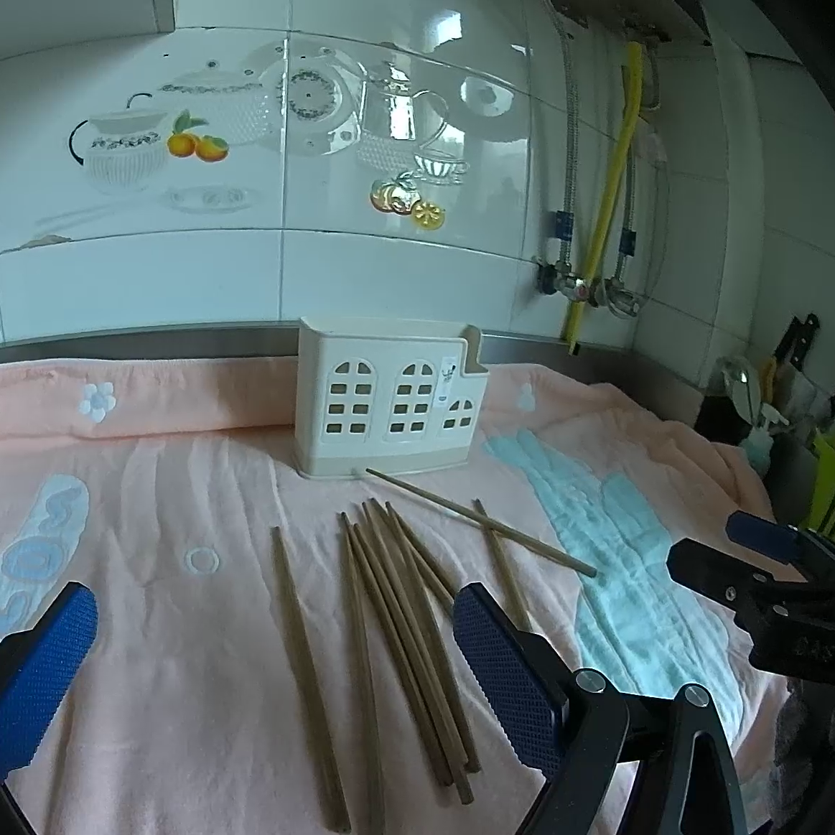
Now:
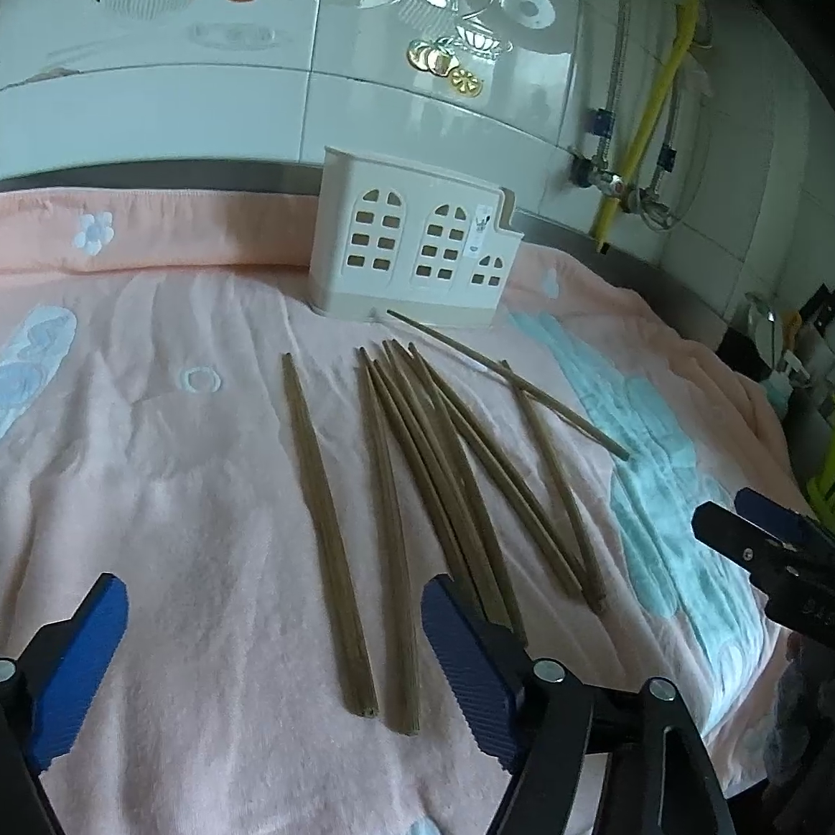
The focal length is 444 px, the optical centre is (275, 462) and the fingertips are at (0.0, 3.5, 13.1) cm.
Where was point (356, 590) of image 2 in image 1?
[333, 738]
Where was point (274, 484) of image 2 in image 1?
[265, 657]
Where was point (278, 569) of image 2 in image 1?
[269, 728]
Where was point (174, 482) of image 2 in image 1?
[183, 659]
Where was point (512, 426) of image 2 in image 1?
[481, 569]
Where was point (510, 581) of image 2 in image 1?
[467, 719]
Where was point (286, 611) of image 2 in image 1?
[276, 760]
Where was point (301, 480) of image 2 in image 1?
[288, 649]
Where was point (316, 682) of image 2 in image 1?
[301, 811]
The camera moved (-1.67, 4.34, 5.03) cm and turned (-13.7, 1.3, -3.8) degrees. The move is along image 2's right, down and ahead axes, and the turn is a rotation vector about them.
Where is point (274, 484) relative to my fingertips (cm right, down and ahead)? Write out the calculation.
Match in image 1: (265, 657)
Lens distortion: too large to triangulate
Depth ≈ 22.0 cm
Right of the camera = (x − centre x) × depth / focal length = (274 − 275) × 22.0 / 444 = 0.0 cm
Down from the camera = (y − centre y) × depth / focal length = (484 − 462) × 22.0 / 444 = 1.1 cm
Offset = (right, down, depth) − fingertips = (0.0, 1.1, 22.0) − (0.0, 3.5, 13.1) = (0.0, -2.4, 8.9) cm
Between the fingers? no
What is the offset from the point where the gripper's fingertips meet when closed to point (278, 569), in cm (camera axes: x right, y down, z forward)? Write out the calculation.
Match in image 1: (269, 728)
Lens distortion: too large to triangulate
Depth ≈ 18.6 cm
Right of the camera = (x − centre x) × depth / focal length = (278 − 275) × 18.6 / 444 = 0.1 cm
Down from the camera = (y − centre y) × depth / focal length = (569 − 462) × 18.6 / 444 = 4.5 cm
Offset = (right, down, depth) − fingertips = (0.1, 4.5, 18.6) − (0.0, 3.5, 13.1) = (0.1, 1.0, 5.5) cm
Between the fingers? no
